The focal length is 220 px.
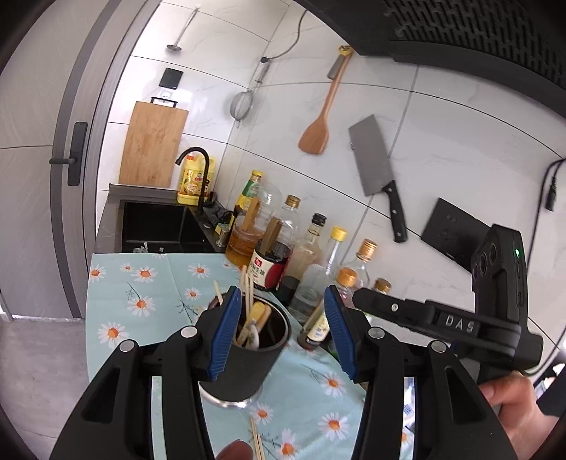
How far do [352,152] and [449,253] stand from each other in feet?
1.05

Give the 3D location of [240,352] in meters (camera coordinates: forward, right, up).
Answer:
(0.207, -0.047, -0.124)

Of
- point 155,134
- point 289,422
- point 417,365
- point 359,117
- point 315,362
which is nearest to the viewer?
point 417,365

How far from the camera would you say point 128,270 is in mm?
430

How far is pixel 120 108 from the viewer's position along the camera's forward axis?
591mm

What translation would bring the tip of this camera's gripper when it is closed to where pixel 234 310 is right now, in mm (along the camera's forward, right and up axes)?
(-25, -26, -3)

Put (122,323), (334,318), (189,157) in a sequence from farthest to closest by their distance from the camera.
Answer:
(189,157) > (122,323) > (334,318)

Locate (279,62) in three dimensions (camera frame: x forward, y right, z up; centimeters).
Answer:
(71.1, -2.2, 74.3)

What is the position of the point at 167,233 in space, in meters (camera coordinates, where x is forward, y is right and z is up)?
(0.928, -0.552, 0.017)

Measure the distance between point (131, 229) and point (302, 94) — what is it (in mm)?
881

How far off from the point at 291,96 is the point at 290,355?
30.44 inches

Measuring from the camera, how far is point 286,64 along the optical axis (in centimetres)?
67.6

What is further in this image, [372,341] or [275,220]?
[275,220]

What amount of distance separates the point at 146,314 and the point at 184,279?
155mm

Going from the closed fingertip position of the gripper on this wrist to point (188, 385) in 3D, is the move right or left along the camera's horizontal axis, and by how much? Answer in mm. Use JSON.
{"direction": "left", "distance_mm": 29}

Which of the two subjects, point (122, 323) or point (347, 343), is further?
point (122, 323)

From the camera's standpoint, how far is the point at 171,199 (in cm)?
91.8

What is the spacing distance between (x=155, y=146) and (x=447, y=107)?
40.03 inches

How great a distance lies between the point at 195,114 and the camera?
81.3 centimetres

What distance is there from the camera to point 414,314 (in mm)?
130

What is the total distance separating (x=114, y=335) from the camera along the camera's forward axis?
272 millimetres

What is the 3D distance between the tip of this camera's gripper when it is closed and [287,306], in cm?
44.4

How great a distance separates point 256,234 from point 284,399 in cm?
43.6

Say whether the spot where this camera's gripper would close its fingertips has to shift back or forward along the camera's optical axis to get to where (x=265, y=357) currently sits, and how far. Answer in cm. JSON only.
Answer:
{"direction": "forward", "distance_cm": 8.9}

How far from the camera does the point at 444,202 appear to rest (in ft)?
1.07

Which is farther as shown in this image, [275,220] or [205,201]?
[205,201]

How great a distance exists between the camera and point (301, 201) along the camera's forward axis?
611 mm
